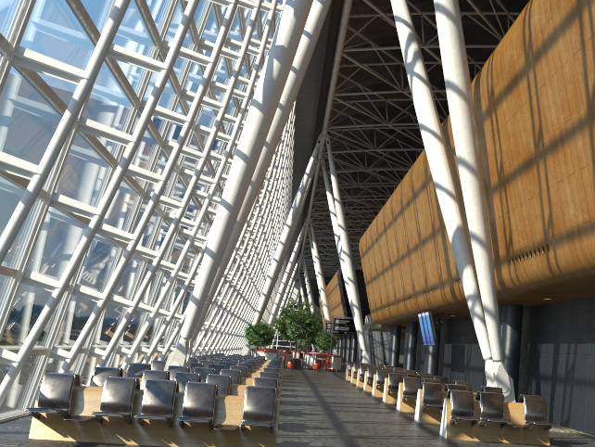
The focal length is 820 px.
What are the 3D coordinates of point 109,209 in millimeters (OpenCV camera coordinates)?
(-3352, -232, 15100)

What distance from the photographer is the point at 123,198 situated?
1585cm

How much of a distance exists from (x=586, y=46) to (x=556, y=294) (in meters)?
7.17

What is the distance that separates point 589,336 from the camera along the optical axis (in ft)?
57.9

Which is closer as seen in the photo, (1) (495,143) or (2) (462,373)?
(1) (495,143)

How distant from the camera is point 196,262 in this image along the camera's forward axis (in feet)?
73.0

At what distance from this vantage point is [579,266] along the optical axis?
46.1 feet

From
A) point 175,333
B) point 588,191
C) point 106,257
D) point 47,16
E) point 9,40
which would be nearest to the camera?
point 9,40

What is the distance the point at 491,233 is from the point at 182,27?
9931 mm

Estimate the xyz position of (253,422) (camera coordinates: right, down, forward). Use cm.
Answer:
(-57, 257, 1046)

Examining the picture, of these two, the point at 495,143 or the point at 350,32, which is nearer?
the point at 495,143

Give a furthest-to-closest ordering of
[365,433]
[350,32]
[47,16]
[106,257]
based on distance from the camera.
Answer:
[350,32] > [106,257] > [365,433] > [47,16]

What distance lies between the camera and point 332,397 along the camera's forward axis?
24050 millimetres

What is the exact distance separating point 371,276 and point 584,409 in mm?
27150

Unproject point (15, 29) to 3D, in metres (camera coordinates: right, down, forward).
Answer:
(-2.94, -2.01, 9.11)

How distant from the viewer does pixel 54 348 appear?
13967 mm

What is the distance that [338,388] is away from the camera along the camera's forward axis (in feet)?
98.3

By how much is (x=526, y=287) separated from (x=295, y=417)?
5815mm

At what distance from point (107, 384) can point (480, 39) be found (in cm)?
3525

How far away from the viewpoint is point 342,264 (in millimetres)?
54223

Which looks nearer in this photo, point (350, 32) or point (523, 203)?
point (523, 203)

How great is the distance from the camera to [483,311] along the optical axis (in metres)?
20.2

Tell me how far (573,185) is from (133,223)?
8.65 m
